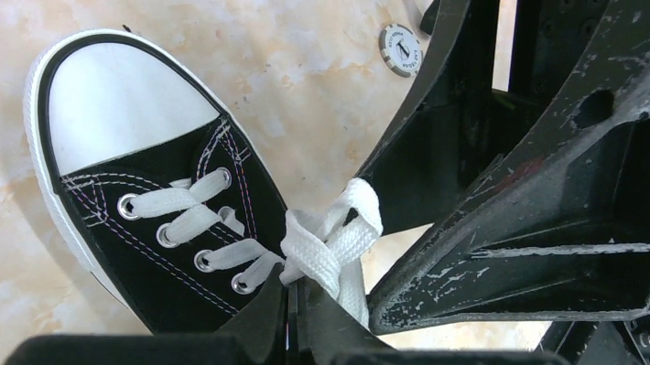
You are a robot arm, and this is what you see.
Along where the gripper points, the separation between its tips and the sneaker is 0.015 m.
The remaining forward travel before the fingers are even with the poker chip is 0.197 m.
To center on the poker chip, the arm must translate right.
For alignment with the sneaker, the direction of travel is left.
